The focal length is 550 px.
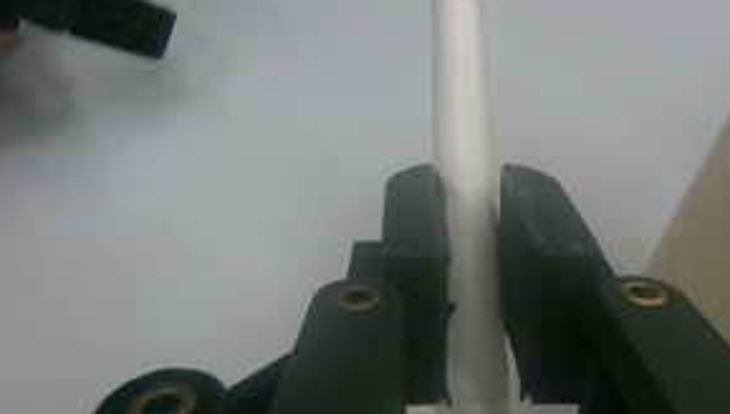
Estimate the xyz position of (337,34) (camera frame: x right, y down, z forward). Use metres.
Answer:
(-0.014, -0.090, 0.291)

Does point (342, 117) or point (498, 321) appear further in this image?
point (342, 117)

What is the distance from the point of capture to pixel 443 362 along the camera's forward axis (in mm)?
79

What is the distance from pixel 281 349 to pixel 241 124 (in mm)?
111

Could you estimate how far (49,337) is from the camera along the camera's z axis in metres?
0.20

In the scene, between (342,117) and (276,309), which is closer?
(276,309)

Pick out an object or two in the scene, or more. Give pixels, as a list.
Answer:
- pen [463, 142]

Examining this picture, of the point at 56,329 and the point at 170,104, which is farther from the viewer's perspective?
the point at 170,104

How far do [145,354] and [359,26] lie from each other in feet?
0.63

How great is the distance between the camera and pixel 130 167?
243mm

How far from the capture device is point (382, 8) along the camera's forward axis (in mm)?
301

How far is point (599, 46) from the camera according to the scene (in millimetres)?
265

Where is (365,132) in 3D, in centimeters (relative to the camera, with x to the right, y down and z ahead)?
(0.1, -3.3, 24.4)

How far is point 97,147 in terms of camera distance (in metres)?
0.25

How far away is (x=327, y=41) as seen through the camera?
28.7cm

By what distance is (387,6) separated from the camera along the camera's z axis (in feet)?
0.99

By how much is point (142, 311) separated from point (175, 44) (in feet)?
0.51

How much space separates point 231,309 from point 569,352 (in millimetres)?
142
